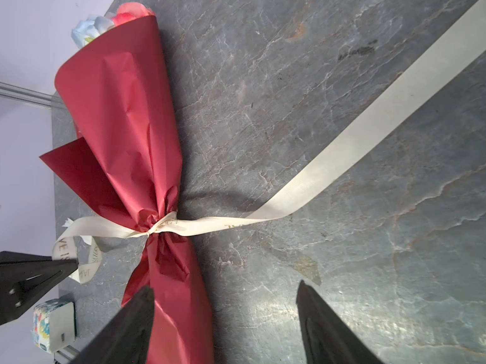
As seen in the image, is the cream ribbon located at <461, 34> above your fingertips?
Yes.
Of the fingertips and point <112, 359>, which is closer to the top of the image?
The fingertips are nearer the top of the image than point <112, 359>.
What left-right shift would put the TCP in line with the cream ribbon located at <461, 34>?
The left-right offset of the cream ribbon located at <461, 34> with respect to the end effector is 16.1cm to the right.
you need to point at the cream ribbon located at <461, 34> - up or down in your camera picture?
In the gripper's camera frame, the direction toward the cream ribbon located at <461, 34> is up.
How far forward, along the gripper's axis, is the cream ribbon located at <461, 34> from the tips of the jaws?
Ignoring sideways offset, the cream ribbon located at <461, 34> is ahead of the fingertips along the approach axis by 10.4cm.
